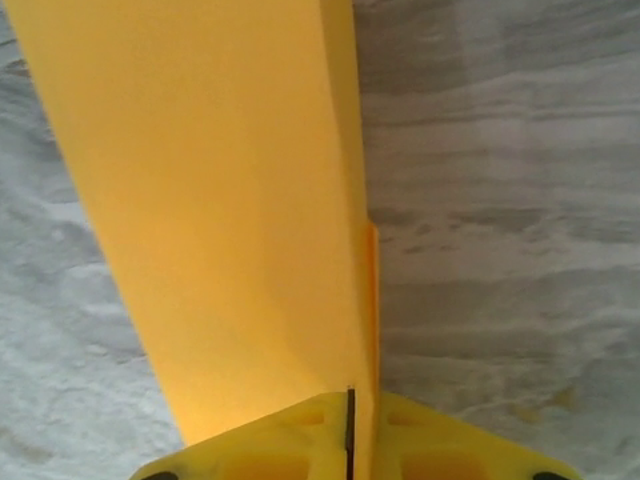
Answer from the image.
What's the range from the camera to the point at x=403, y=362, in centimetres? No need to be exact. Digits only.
10
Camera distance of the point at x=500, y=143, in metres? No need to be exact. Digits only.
0.08
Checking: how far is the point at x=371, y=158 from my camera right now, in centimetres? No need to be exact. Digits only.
9
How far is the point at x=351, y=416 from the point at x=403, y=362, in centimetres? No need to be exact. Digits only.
2
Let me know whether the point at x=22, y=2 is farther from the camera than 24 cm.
no
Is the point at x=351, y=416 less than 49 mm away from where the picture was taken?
no
